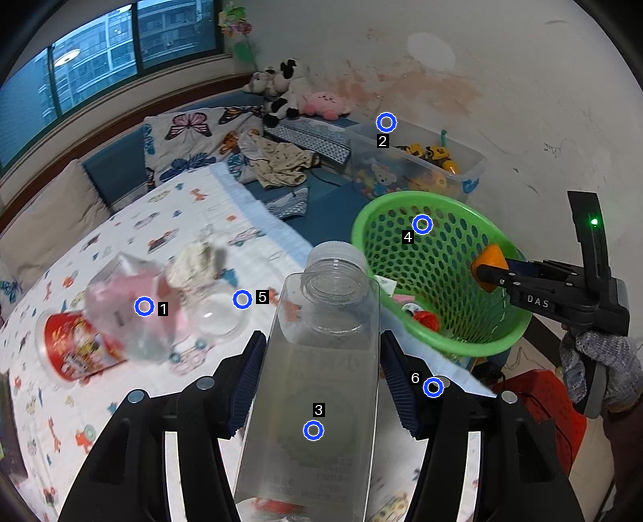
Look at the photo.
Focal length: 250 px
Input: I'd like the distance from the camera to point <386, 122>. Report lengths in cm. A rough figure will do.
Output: 87
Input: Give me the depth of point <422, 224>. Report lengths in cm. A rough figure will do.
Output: 39
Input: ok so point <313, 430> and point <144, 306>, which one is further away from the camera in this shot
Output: point <144, 306>
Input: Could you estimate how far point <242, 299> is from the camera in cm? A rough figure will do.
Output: 25
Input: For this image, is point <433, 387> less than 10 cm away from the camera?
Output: Yes.
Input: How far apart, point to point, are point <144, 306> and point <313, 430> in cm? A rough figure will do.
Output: 21
